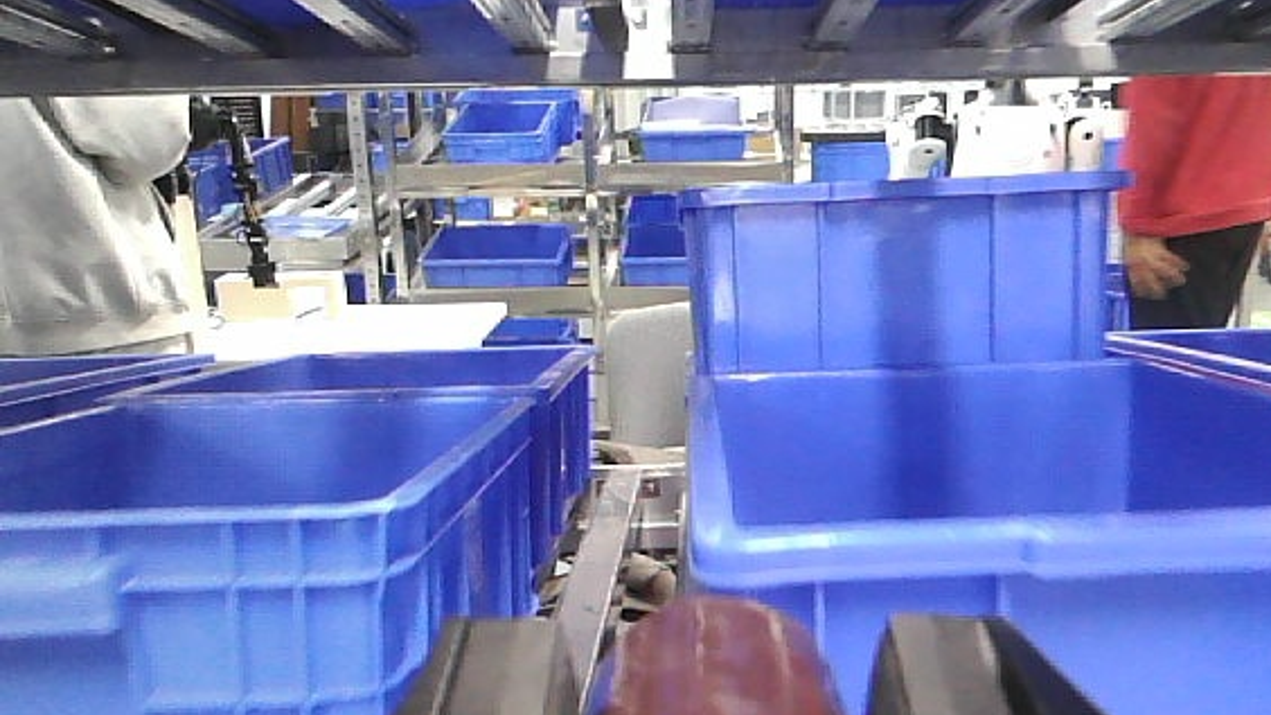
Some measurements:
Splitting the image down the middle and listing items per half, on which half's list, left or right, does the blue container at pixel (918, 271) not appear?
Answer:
left
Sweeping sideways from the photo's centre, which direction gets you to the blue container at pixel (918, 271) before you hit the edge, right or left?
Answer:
right
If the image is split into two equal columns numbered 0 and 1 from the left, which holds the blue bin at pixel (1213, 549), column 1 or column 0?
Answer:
column 1
